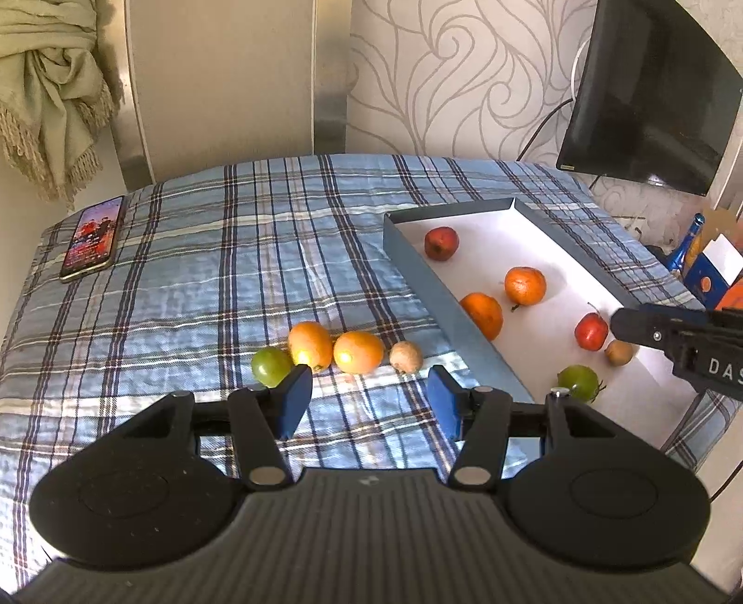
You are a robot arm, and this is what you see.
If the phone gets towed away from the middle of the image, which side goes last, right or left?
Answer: right
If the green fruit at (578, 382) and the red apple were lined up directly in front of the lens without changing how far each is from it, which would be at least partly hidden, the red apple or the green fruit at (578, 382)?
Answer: the red apple
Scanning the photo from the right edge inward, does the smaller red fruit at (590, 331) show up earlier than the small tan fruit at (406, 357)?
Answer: yes
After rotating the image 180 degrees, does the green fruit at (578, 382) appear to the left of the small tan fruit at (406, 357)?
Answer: yes
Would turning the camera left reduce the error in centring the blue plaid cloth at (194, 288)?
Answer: yes
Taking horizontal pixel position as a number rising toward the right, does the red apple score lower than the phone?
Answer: no
